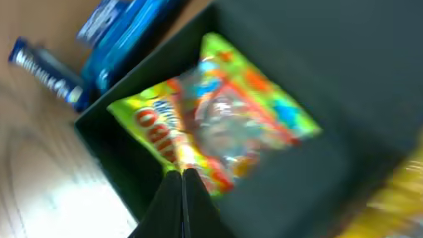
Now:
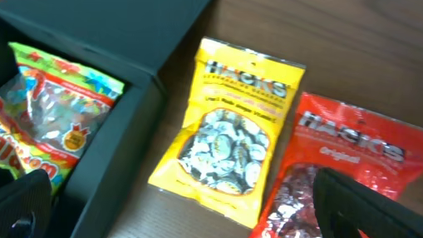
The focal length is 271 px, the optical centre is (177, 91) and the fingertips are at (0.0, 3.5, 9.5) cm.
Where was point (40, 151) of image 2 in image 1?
[206, 163]
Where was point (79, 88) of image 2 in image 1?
[260, 110]
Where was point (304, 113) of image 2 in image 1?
out of view
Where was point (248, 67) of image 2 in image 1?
out of view
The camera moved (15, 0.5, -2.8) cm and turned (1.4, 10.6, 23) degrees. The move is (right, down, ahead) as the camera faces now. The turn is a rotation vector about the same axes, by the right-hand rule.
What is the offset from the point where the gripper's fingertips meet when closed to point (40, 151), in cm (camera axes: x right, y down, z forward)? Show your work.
Match in image 1: (206, 163)
Lens distortion: small
Corrected for the turn = (206, 163) rotated by (-1.4, -10.6, -23) degrees = (184, 162)
Shift in x = 184 − 40 = 144 px
Pixels from centre = 184 − 177 = 7 px
Depth = (focal length × move right − pixels from centre × move ahead) / shift = (271 × 15 − 7 × (-2.8)) / 144 = (4065 − (-19.6)) / 144 = 4084.6 / 144 = 28.4 cm
Right of the camera ≈ -14.6 cm
Down from the camera ≈ 6.3 cm
From the fingertips = (right, down, depth) − fingertips = (-14.6, 6.3, 28.4) − (0.0, 3.5, 9.5) = (-14.6, 2.8, 18.9) cm
Is that point where the fingertips would close? no
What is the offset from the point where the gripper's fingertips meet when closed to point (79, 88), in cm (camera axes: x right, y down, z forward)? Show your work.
Match in image 1: (260, 110)
Lens distortion: small
Corrected for the turn = (260, 110) rotated by (-1.4, -10.6, -23) degrees = (211, 93)
Shift in x = 211 − 79 = 132 px
Pixels from centre = 211 − 177 = 34 px
Depth = (focal length × move right − pixels from centre × move ahead) / shift = (271 × 15 − 34 × (-2.8)) / 132 = (4065 − (-95.2)) / 132 = 4160.2 / 132 = 31.5 cm
Right of the camera = (x − centre x) × depth / focal length = (79 − 177) × 31.5 / 271 = -11.4 cm
Down from the camera = (y − centre y) × depth / focal length = (88 − 91) × 31.5 / 271 = -0.3 cm
From the fingertips = (right, down, depth) − fingertips = (-11.4, -0.3, 31.5) − (0.0, 3.5, 9.5) = (-11.4, -3.8, 22.0) cm
Is that point where the fingertips would close? no
